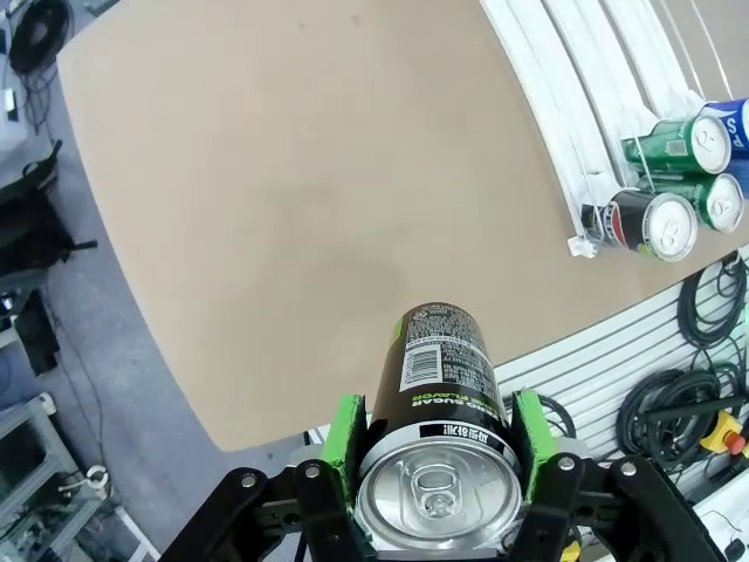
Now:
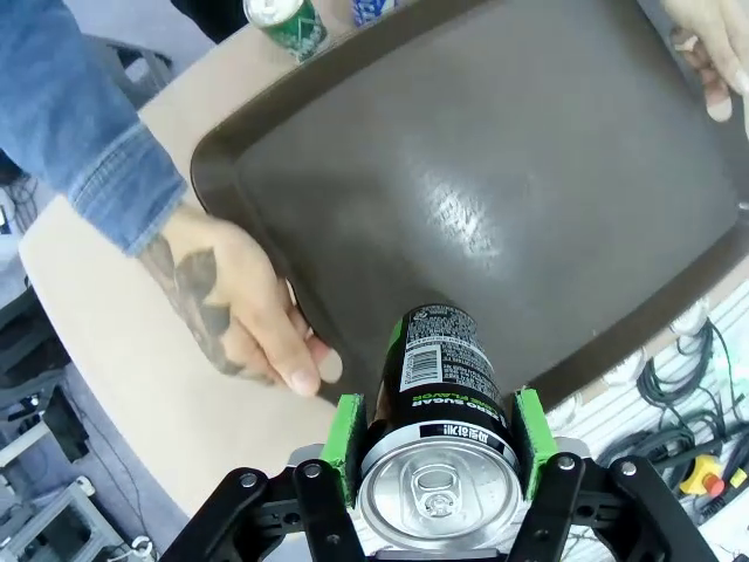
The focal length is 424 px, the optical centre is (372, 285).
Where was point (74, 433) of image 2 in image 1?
[45, 343]
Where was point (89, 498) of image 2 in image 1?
[49, 417]
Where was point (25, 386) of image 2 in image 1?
[3, 281]
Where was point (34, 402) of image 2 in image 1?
[7, 305]
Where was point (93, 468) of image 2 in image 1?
[58, 385]
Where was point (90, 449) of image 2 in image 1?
[59, 362]
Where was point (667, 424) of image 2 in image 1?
[698, 368]
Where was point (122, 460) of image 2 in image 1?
[90, 378]
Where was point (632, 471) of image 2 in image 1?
on the gripper
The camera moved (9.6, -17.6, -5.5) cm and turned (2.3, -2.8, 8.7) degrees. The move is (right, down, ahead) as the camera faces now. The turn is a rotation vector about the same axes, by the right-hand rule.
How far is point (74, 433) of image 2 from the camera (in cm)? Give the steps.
Match in image 1: (45, 343)
Lens distortion: too large to triangulate
Estimated depth ≈ 156.6 cm
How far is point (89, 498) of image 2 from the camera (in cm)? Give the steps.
Match in image 1: (49, 417)
Lens distortion: too large to triangulate
Estimated depth ≈ 167.8 cm
